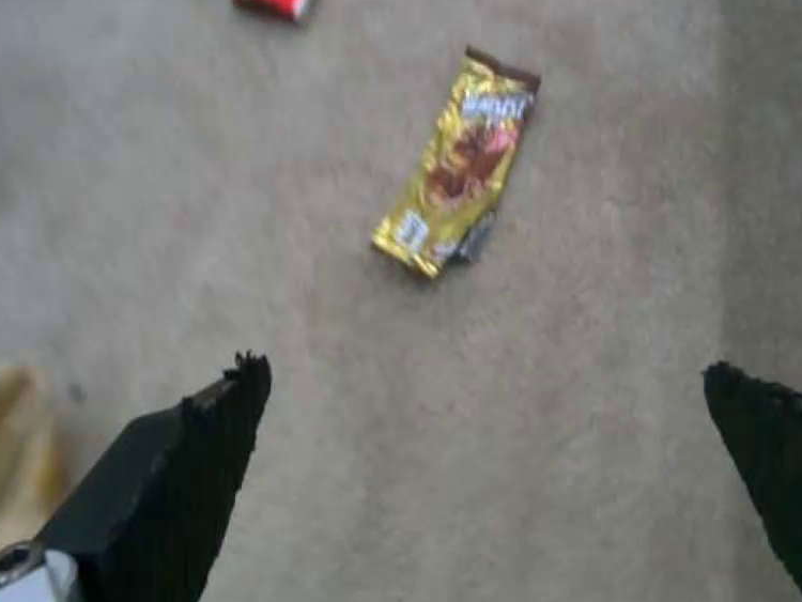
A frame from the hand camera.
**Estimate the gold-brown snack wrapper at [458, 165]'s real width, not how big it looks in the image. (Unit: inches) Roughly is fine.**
about 3 in

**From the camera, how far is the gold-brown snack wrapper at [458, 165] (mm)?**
about 444 mm

